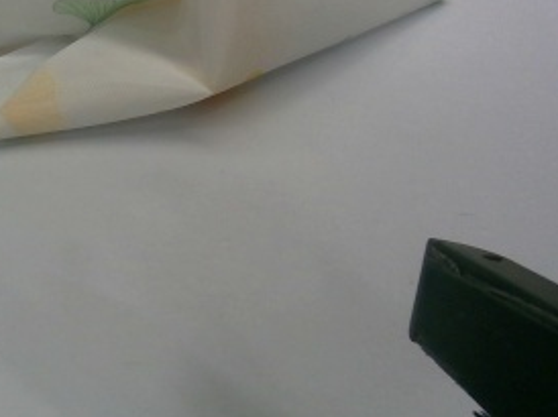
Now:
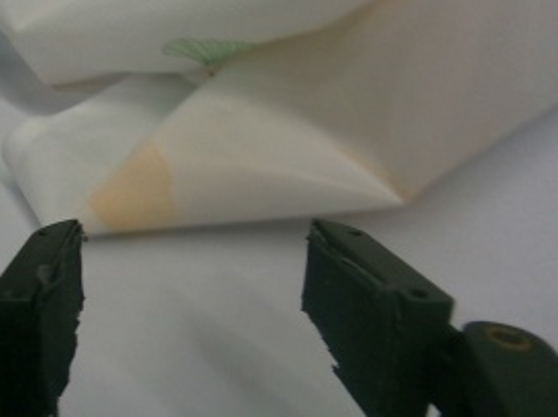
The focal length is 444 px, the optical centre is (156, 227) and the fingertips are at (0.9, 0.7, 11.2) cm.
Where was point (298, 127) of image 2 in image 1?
[150, 55]
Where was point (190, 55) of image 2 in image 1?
[75, 14]
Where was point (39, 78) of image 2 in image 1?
out of view
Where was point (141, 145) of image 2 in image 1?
[36, 69]
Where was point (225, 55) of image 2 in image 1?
[101, 14]
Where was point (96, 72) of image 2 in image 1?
[12, 36]
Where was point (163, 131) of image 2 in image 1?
[54, 61]
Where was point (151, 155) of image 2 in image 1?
[43, 75]
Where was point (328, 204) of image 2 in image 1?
[170, 103]
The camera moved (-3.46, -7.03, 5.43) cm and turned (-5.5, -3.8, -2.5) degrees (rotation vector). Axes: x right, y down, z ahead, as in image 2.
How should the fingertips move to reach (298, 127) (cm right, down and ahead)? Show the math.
Match in image 1: (150, 55)
Lens distortion: small
Without the rotation = (150, 55) rotated by (5.5, 3.8, 2.5) degrees = (189, 4)
Shift in y = 4 - 127 = -123 px
Pixels from centre = 4 - 227 = -223 px
Depth = (focal length * move down - pixels from centre * move ahead) / shift = (444 * (-7.03) - (-223) * 5.43) / (-123) = (-3121.32 - (-1210.89)) / (-123) = -1910.43 / (-123) = 15.5 cm
Right of the camera = (x - centre x) * depth / focal length = (298 - 156) * 15.5 / 444 = 5.0 cm
Down from the camera = (y - centre y) * depth / focal length = (127 - 227) * 15.5 / 444 = -3.5 cm
Offset = (right, down, depth) - fingertips = (5.0, -3.5, 15.5) - (0.9, 0.7, 11.2) = (4.1, -4.2, 4.3) cm
Between the fingers? no
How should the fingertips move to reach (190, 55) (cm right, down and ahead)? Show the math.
Match in image 1: (75, 14)
Lens distortion: small
Without the rotation = (75, 14) rotated by (5.5, 3.8, 2.5) degrees = (112, -42)
Shift in y = -42 - 55 = -97 px
Pixels from centre = -42 - 227 = -269 px
Depth = (focal length * move down - pixels from centre * move ahead) / shift = (444 * (-7.03) - (-269) * 5.43) / (-97) = (-3121.32 - (-1460.67)) / (-97) = -1660.65 / (-97) = 17.1 cm
Right of the camera = (x - centre x) * depth / focal length = (190 - 156) * 17.1 / 444 = 1.3 cm
Down from the camera = (y - centre y) * depth / focal length = (55 - 227) * 17.1 / 444 = -6.6 cm
Offset = (right, down, depth) - fingertips = (1.3, -6.6, 17.1) - (0.9, 0.7, 11.2) = (0.4, -7.3, 5.9) cm
Between the fingers? no
